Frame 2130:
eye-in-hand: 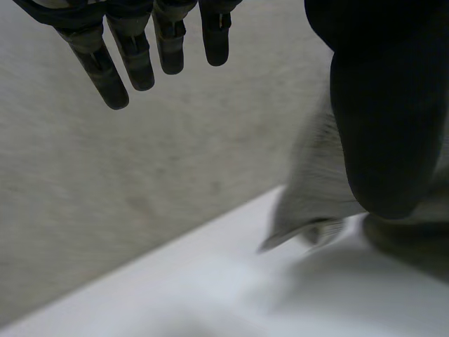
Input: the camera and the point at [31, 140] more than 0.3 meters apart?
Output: yes
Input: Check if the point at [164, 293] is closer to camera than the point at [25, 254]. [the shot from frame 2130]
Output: yes
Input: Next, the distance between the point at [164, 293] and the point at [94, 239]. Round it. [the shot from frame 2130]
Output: 0.23 meters
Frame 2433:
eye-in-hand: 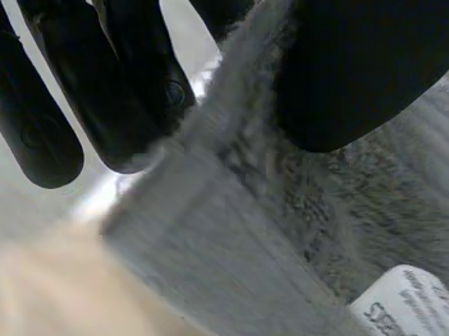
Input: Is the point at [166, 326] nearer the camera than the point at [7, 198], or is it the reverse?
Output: the point at [166, 326]
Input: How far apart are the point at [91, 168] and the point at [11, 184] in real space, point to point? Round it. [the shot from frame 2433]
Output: 0.10 meters
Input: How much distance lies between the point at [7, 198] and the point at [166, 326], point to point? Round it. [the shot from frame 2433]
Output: 0.41 meters
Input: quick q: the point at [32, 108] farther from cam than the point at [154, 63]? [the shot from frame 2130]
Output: no
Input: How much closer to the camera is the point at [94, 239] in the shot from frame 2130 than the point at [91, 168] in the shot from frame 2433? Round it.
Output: 0.10 meters
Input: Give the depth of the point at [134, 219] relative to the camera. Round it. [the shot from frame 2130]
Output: 0.56 meters
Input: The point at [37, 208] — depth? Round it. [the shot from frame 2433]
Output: 0.60 meters
